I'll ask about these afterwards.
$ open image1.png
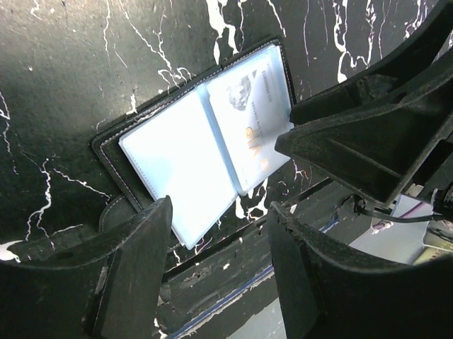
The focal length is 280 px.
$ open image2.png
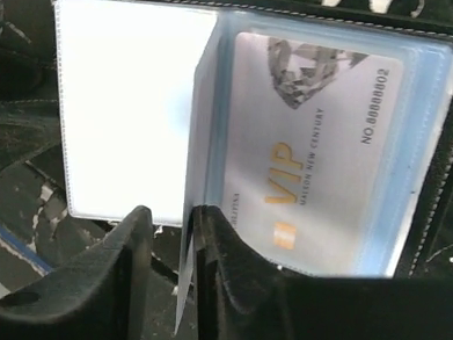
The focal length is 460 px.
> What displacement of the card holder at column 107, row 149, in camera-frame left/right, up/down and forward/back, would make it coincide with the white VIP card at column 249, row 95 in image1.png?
8.8 centimetres to the right, 4.1 centimetres up, 3.3 centimetres forward
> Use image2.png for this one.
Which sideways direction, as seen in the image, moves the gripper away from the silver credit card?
left
